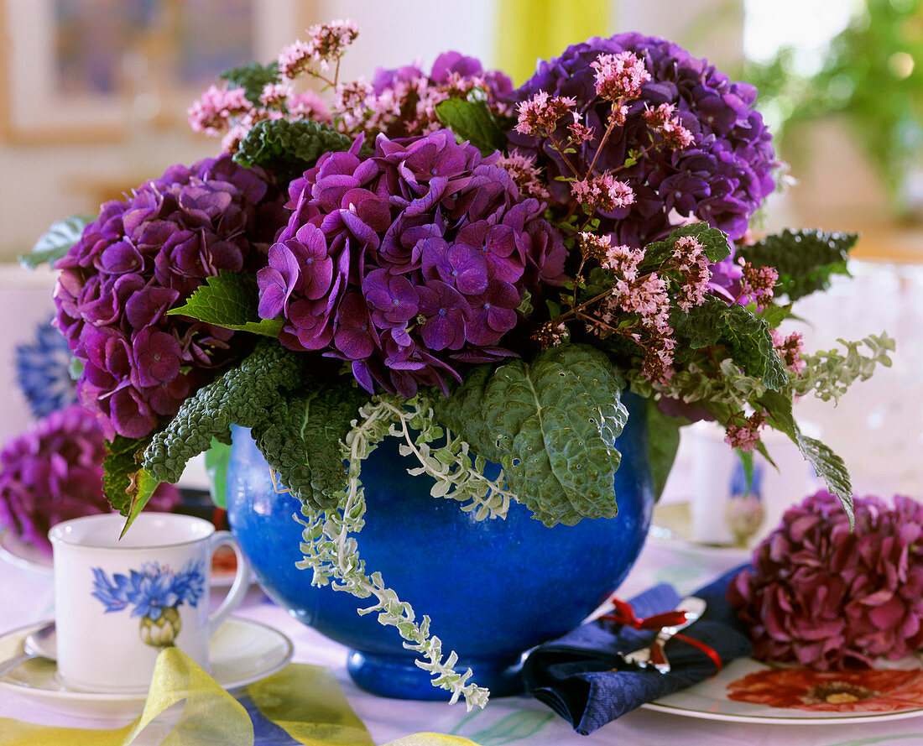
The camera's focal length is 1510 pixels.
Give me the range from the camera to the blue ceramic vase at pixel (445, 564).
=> 72.2 centimetres
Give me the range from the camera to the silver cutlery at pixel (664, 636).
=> 82.5 centimetres
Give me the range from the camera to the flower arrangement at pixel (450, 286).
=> 65.0 centimetres
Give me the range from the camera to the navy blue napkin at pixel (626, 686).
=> 73.3 centimetres
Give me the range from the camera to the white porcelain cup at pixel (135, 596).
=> 77.5 centimetres
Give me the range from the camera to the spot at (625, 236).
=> 71.4 centimetres
